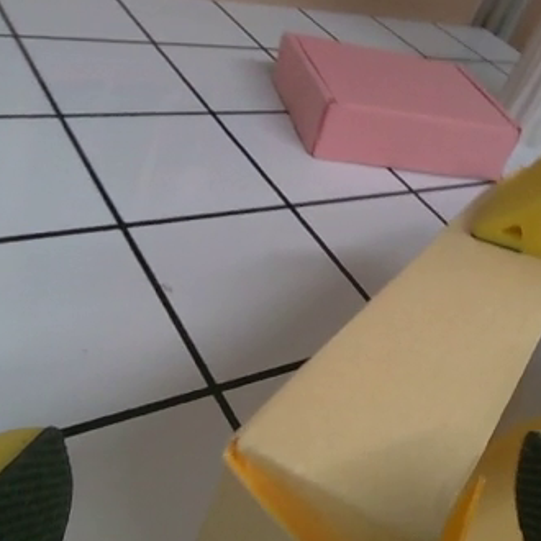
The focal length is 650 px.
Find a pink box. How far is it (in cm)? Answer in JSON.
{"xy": [369, 105], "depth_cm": 40.9}
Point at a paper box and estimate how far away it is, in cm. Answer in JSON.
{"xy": [350, 494], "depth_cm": 10.8}
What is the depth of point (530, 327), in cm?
15.1
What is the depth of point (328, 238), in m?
0.355
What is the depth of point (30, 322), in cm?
24.9
